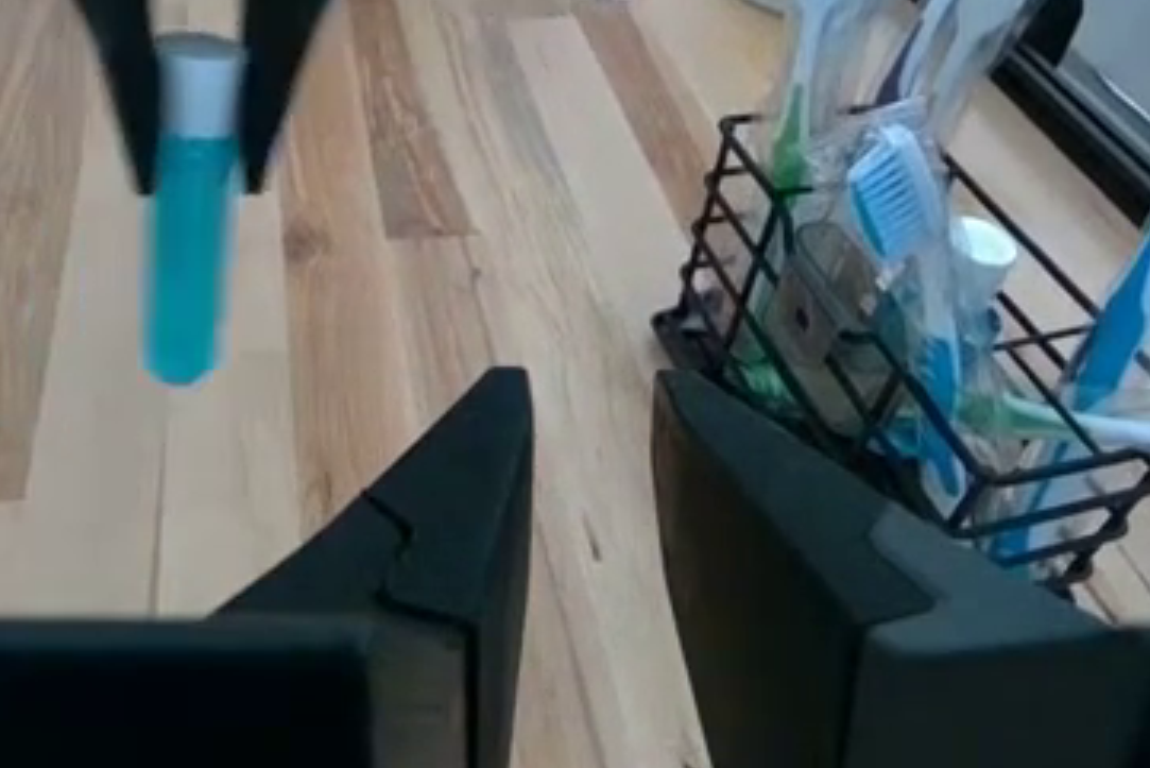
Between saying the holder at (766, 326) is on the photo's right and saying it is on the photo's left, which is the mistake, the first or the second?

The second.

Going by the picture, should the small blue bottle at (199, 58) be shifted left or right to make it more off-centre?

Left.

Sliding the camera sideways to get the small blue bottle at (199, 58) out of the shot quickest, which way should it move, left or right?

Right.

